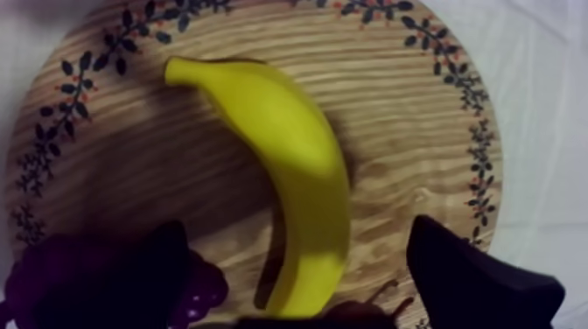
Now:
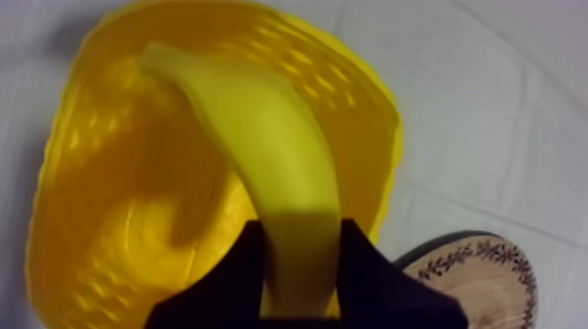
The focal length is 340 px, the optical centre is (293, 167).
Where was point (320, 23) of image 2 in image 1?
out of view
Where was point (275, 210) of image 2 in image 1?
moved
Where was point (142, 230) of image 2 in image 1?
out of view
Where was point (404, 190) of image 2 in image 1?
out of view
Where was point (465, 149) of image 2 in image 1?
out of view
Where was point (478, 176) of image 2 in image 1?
out of view
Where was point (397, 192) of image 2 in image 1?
out of view
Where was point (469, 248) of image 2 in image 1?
out of view
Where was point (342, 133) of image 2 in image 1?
out of view
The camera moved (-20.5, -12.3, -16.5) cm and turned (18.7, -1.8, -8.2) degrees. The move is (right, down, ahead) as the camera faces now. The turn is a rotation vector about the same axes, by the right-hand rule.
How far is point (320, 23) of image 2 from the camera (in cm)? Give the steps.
Match in image 1: out of view, so can't triangulate
Depth by eye ≈ 29.4 cm
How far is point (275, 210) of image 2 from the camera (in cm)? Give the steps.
Match in image 1: it moved, so can't triangulate
Depth by eye ≈ 11.3 cm
